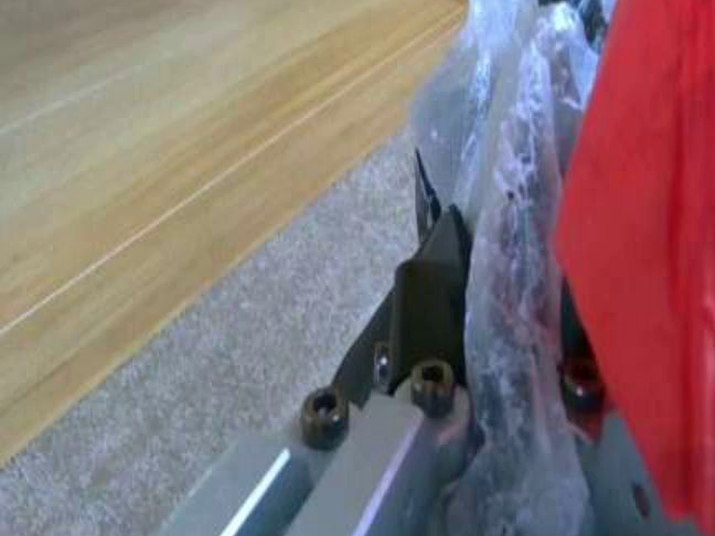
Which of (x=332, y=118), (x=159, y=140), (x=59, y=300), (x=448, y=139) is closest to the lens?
(x=448, y=139)

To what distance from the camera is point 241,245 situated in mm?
481

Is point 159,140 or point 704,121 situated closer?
point 704,121

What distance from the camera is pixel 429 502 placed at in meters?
0.094

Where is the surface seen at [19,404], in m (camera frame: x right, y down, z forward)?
(-0.210, 0.064, 0.363)

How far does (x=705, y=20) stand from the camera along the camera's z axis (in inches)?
2.66

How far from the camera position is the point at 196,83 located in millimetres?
468

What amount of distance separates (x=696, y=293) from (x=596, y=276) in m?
0.019

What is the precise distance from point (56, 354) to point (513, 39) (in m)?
0.341

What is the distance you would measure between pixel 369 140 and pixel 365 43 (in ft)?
0.251

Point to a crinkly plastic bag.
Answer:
(512,141)

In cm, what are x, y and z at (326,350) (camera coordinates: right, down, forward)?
(-2.4, 5.1, 45.6)

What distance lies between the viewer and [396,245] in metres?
0.529

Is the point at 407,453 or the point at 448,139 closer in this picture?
the point at 407,453

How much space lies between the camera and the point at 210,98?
0.461 m

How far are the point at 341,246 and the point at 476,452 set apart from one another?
421mm

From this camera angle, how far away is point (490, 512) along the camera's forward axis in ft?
0.330

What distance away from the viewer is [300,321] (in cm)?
46.8
